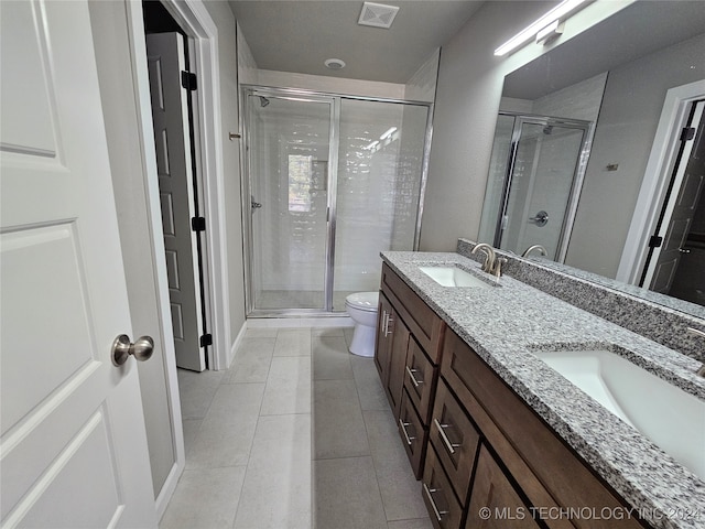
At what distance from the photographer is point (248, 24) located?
211 centimetres

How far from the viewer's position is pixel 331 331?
2.72 m

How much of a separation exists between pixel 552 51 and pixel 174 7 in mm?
1737

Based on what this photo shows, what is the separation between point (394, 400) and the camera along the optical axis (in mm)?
1545

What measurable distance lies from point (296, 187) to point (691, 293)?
3063 millimetres

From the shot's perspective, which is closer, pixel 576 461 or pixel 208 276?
pixel 576 461

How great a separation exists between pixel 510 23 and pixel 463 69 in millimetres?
451

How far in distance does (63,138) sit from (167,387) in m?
1.02

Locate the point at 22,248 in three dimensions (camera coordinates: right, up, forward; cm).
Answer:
(-49, 2, 43)

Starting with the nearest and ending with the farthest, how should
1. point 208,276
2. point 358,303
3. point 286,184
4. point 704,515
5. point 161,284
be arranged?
point 704,515
point 161,284
point 208,276
point 358,303
point 286,184

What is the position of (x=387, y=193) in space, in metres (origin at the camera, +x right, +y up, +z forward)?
(0.41, 0.84, 3.40)

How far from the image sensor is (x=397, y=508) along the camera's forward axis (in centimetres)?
119

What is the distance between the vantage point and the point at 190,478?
1271 millimetres

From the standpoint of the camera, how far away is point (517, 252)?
5.19 ft

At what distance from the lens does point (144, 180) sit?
97 centimetres

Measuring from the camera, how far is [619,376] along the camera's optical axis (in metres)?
0.79

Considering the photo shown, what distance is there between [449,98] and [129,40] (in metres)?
2.00

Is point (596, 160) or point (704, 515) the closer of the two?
point (704, 515)

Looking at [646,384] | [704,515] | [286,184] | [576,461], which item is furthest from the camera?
[286,184]

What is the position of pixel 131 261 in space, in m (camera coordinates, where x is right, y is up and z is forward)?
(-0.70, 0.01, 0.91)

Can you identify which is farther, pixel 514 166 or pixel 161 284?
pixel 514 166

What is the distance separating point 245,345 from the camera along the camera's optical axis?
93.5 inches

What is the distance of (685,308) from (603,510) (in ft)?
2.43
